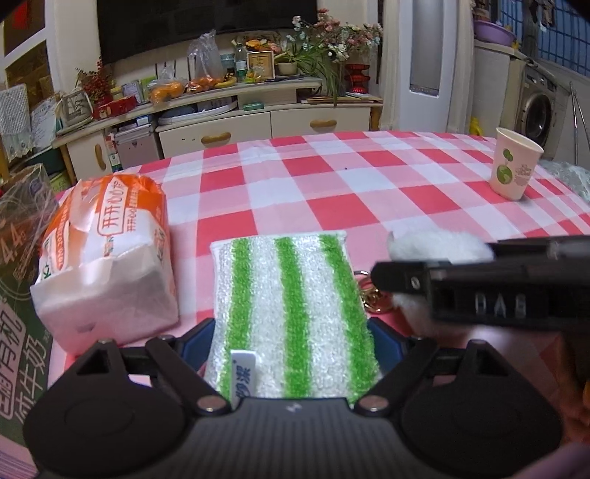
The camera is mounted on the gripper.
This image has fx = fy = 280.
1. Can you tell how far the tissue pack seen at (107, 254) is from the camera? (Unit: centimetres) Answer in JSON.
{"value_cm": 11.5}
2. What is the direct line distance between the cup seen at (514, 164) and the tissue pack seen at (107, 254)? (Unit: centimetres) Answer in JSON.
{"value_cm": 38.8}
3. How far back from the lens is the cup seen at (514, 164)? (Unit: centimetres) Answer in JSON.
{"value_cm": 23.2}
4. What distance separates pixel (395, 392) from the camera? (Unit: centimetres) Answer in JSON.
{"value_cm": 6.3}
